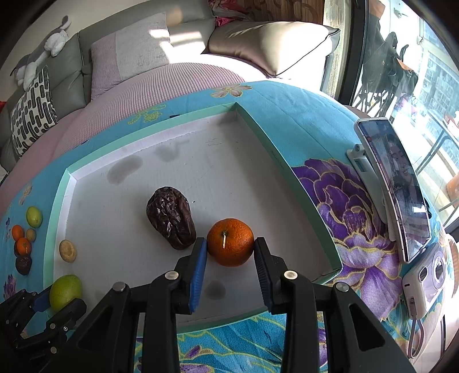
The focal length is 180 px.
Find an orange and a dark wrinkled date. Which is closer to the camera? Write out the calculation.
Orange: pixel (230, 238), depth: about 11.5 cm
Dark wrinkled date: pixel (168, 207), depth: about 13.6 cm
Depths: 11.5 < 13.6
Closer: orange
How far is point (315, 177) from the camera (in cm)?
17.1
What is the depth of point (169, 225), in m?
0.134
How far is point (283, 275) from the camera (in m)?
0.076
